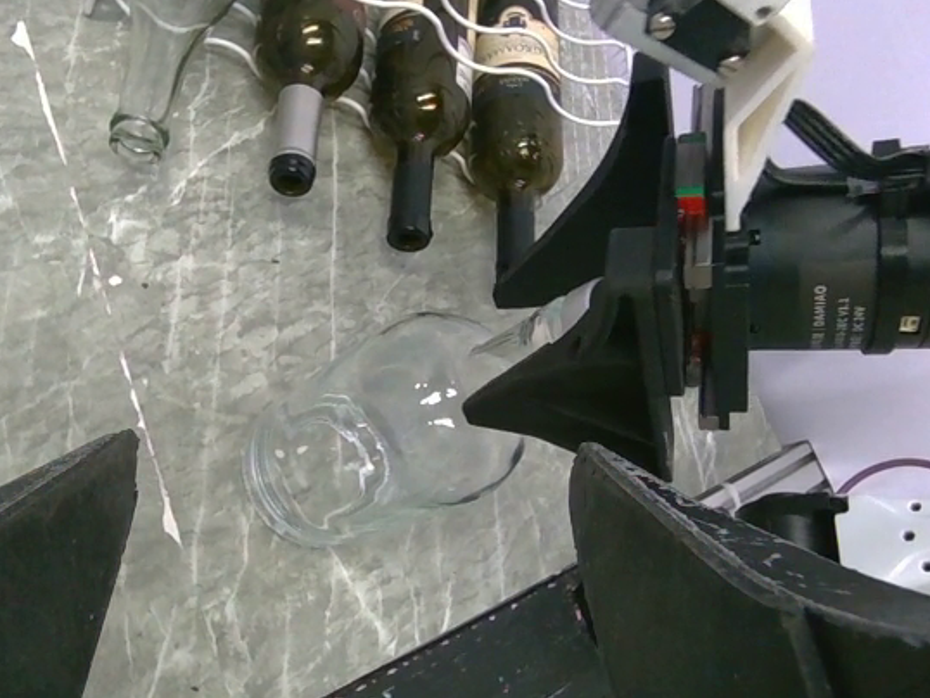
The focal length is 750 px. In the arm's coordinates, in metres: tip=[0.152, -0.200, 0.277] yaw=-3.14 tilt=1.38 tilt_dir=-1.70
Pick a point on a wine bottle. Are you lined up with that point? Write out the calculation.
Wine bottle: pixel (310, 23)
Spot straight below the gripper: (56, 602)
Gap right in the image ≈ 0.073 m
Gap up in the image ≈ 0.358 m
Image right, in the arm's axes = (cos(yaw), sin(yaw)) = (cos(-3.14), sin(-3.14)) = (-1.000, -0.002)
Image up, in the arm's axes = (-sin(yaw), cos(yaw)) = (0.002, -1.000)
Move = gap right · image right + gap up · image up = 0.073 · (-1.000, -0.002) + 0.358 · (0.002, -1.000) = (-0.072, -0.358) m
Goal = tip + move = (0.152, -0.200) + (-0.072, -0.358) = (0.080, -0.558) m
Distance to move = √((-0.072)² + (-0.358)²) = 0.365 m
Lined up (within 0.02 m)? 0.365 ≥ 0.02, so no
